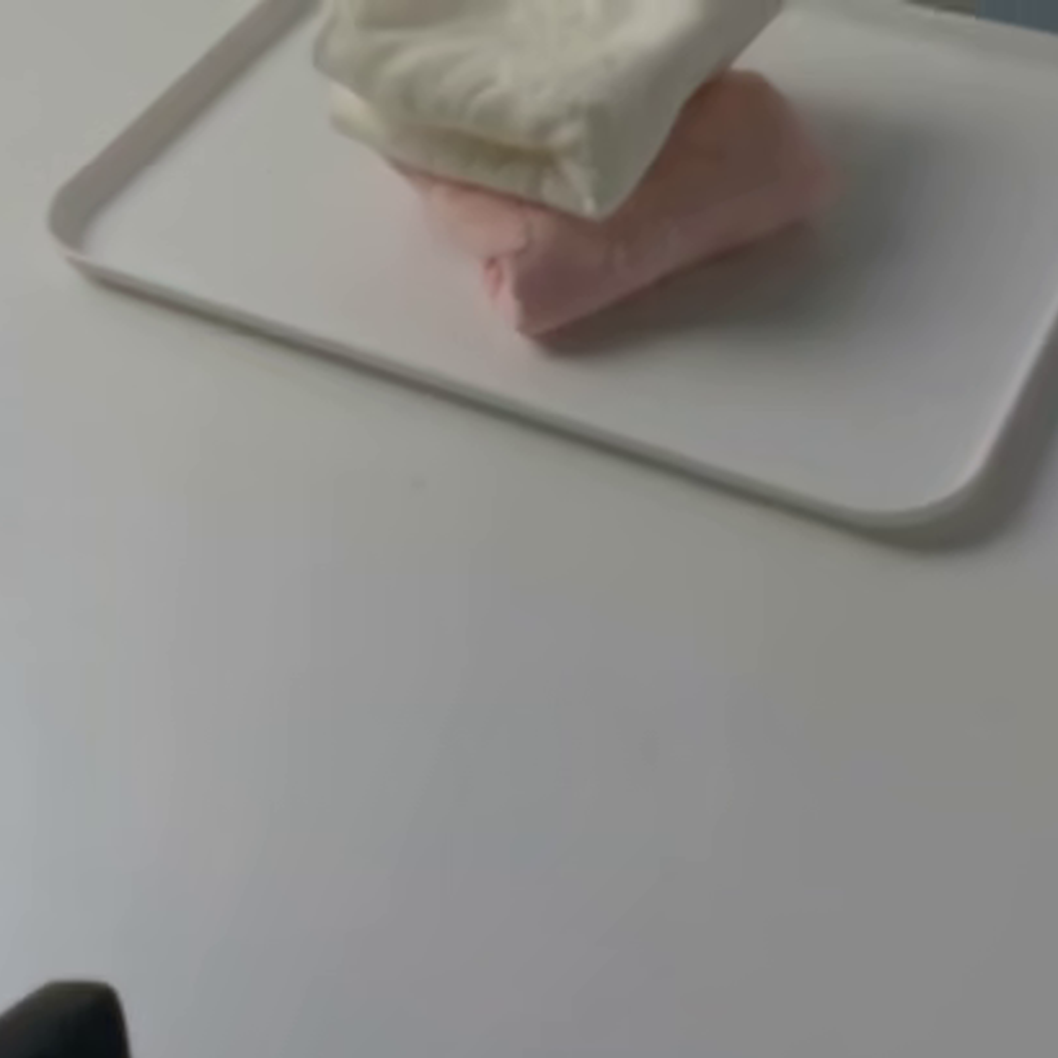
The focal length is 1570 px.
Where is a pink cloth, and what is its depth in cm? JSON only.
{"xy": [741, 174], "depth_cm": 53.3}
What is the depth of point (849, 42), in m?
0.604
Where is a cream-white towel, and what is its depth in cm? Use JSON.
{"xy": [544, 102], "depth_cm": 48.5}
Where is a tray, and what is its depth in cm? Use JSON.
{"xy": [836, 368], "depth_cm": 51.8}
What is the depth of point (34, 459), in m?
0.509
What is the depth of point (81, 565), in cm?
48.5
